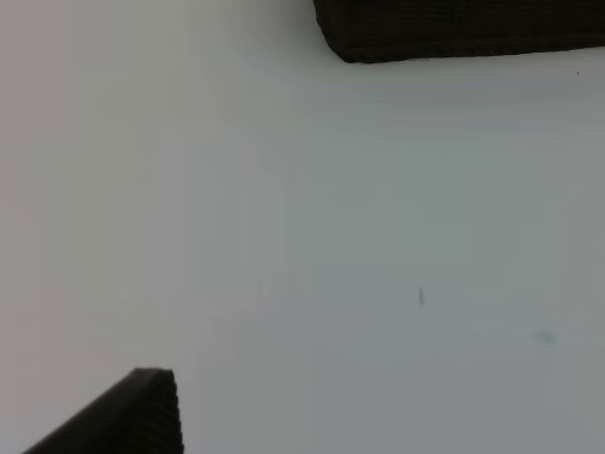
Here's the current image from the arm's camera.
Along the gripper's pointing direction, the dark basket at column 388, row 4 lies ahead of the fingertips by 39 centimeters.
